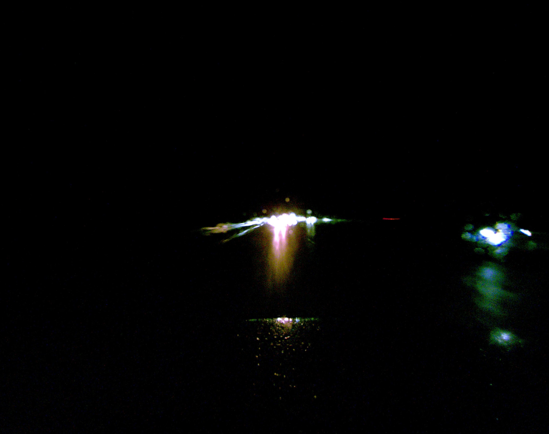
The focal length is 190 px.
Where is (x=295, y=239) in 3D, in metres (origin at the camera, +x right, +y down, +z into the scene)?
(1.46, 1.49, 14.35)

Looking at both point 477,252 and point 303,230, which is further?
point 303,230

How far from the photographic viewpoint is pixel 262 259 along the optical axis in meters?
7.73

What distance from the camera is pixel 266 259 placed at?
7.76 meters

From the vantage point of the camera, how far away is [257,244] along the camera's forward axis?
40.3 feet

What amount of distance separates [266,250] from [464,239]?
8769mm

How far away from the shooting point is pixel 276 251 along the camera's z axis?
942 centimetres

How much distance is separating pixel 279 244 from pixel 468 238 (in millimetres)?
8768

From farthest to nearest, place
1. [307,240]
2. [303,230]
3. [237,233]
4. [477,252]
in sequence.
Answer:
[303,230]
[237,233]
[307,240]
[477,252]

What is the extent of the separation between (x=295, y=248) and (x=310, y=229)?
45.7 ft

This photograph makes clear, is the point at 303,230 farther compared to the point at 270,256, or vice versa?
the point at 303,230

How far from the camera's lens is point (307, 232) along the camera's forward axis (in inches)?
793

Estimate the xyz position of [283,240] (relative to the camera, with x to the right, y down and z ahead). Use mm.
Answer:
(604, 1535, 13823)

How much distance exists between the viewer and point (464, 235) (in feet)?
27.8

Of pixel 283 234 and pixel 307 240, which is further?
pixel 283 234

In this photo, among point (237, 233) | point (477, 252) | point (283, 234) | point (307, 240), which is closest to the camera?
point (477, 252)

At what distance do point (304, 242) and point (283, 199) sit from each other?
32.2 feet

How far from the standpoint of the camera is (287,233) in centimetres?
1950

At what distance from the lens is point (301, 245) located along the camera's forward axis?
11.0 meters

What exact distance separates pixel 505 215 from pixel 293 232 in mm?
43102

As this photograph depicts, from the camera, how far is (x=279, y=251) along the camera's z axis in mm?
9717

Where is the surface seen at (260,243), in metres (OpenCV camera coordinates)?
(-0.99, 1.59, 12.66)

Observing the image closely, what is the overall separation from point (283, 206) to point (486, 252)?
377 inches
